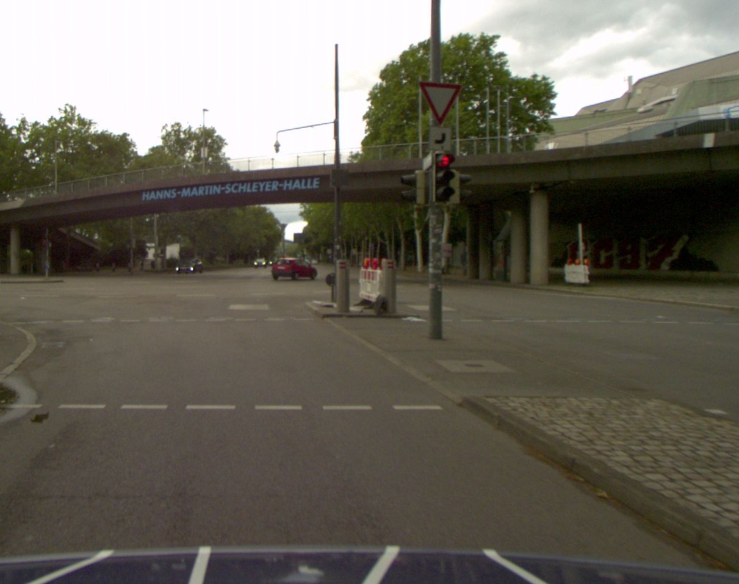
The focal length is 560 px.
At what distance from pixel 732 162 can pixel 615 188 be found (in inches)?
264

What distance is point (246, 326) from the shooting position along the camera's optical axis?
41.9 feet

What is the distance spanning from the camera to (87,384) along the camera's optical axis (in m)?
6.79

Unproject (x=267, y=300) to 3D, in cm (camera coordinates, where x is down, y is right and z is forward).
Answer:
(31, -383, 1983)

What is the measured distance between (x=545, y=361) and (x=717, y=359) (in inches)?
104

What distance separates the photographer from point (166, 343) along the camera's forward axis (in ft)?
33.3

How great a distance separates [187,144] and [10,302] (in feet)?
203

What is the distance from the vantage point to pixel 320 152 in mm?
33050

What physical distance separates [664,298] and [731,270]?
12858mm

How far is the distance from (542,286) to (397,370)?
2434cm

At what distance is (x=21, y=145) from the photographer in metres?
46.9

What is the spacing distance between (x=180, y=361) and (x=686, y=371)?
7.12 meters

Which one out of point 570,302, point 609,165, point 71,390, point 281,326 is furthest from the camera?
point 609,165

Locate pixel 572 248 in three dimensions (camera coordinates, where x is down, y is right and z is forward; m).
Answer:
(-3.43, 14.18, 48.66)

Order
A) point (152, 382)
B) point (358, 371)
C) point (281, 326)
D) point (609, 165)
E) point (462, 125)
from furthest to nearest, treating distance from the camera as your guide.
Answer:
point (462, 125), point (609, 165), point (281, 326), point (358, 371), point (152, 382)

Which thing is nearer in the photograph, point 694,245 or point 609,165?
point 609,165

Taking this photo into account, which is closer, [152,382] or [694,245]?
[152,382]

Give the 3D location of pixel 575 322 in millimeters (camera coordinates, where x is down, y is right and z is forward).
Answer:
(701, 4600, 15668)

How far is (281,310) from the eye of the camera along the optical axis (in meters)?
16.4

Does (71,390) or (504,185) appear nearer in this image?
(71,390)

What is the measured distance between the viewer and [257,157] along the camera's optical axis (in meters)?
33.8

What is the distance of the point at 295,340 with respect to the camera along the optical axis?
10817 mm

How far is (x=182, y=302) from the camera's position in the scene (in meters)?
18.4
